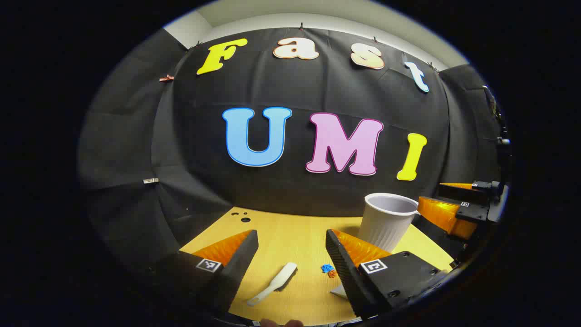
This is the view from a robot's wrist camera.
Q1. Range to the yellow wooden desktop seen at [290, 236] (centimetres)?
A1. 58.3 cm

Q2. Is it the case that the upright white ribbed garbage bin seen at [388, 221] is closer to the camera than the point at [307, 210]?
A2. Yes

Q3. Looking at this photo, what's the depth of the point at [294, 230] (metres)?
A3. 0.626 m

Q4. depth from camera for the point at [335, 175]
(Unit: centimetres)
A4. 64.6 cm

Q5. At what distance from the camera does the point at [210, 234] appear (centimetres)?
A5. 51.6 cm

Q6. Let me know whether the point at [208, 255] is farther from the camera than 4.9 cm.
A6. Yes

